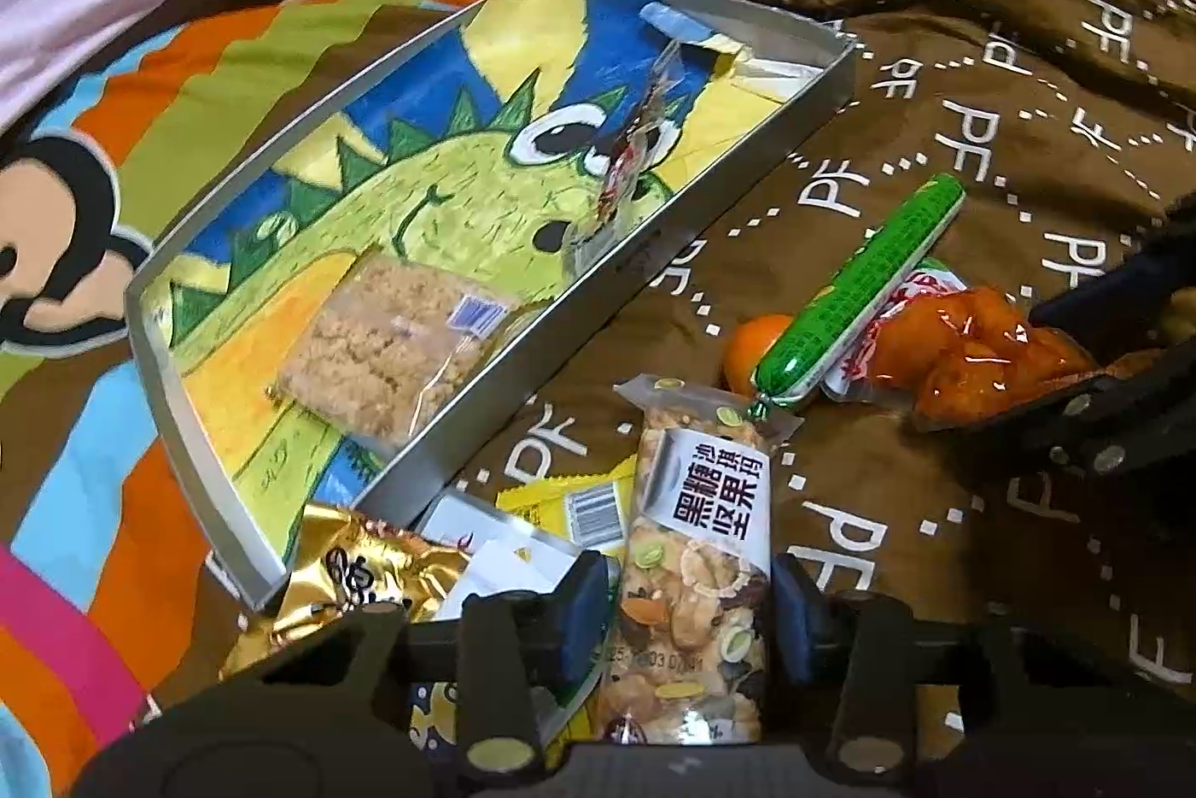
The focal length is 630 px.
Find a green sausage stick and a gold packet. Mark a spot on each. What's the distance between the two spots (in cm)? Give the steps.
Green sausage stick: pixel (836, 316), depth ~ 18.5 cm
Gold packet: pixel (352, 559), depth ~ 16.4 cm
Difference in the image plane ~ 16.0 cm
Depth difference = 18.5 - 16.4 = 2.1 cm
Straight-line distance = sqrt(difference in the image plane**2 + depth difference**2) = sqrt(16.0**2 + 2.1**2) = 16.1 cm
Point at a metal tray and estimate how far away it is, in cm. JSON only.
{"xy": [418, 474], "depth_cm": 19.7}
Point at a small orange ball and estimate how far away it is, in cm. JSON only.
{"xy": [755, 336], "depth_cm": 19.9}
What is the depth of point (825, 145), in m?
0.262
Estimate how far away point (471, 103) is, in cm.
33.2
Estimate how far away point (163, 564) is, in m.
0.200
